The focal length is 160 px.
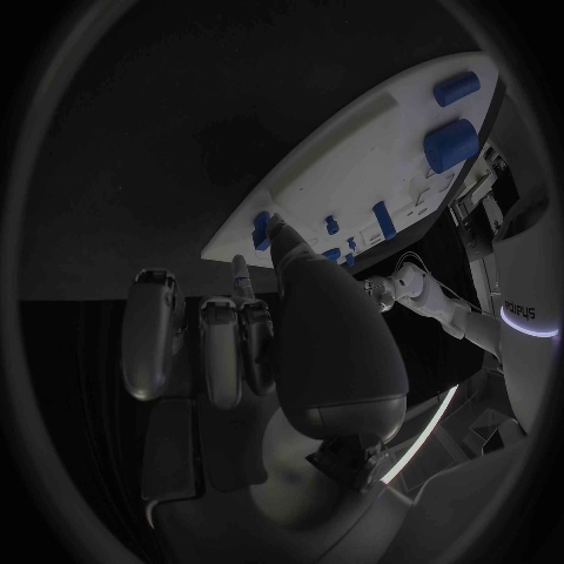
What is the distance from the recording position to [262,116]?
0.253 ft

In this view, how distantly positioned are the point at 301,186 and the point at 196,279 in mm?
205

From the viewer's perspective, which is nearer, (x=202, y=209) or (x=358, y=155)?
(x=358, y=155)

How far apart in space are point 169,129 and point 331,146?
10.2 centimetres

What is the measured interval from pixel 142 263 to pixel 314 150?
207mm

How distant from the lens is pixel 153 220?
0.360 feet

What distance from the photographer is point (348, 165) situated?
10.2 centimetres

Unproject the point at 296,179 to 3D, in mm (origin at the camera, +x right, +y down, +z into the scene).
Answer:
(13, -59, 105)

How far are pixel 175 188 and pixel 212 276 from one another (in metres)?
0.166

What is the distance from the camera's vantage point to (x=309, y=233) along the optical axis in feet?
0.718

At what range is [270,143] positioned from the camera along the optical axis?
0.096 meters

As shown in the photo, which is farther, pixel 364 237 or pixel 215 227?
pixel 364 237

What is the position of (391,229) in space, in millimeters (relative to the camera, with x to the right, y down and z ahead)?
(136, -49, 157)

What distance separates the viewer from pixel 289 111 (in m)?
0.077

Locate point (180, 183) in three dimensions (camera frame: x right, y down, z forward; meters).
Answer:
(-0.073, -0.057, 0.095)

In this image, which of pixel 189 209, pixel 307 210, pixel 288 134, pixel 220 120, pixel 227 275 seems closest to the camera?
pixel 220 120

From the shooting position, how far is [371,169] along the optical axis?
110 millimetres

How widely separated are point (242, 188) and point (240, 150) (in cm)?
3.2

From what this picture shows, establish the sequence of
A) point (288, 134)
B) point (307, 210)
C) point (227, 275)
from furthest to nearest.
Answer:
point (227, 275) → point (307, 210) → point (288, 134)

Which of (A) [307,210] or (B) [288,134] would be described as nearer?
(B) [288,134]

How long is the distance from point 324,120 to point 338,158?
0.081 feet

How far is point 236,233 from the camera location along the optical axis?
6.53 inches

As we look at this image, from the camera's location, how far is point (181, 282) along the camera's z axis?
0.229 m
